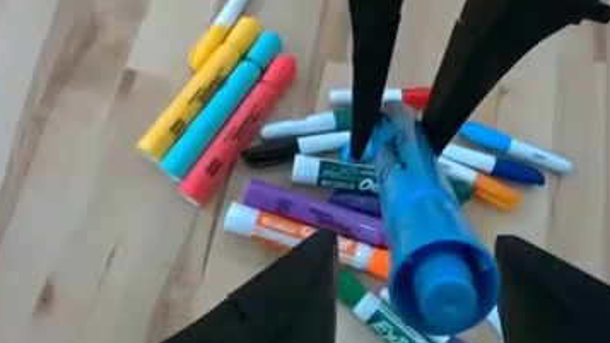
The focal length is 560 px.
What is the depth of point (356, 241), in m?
0.352
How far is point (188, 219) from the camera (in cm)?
34.8
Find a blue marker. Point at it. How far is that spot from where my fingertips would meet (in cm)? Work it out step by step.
Where the fingertips would meet: at (416, 257), depth ≈ 11.0 cm
Blue marker: at (211, 120), depth ≈ 35.5 cm
Ahead = object depth - fingertip depth = 35.5 - 11.0 = 24.5 cm
Right of the fingertips ≈ -10.9 cm
Down from the fingertips ≈ -4.5 cm
Total distance = sqrt(ahead^2 + right^2 + down^2) = sqrt(24.5^2 + (-10.9)^2 + (-4.5)^2) = 27.2 cm
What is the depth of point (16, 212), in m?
0.331
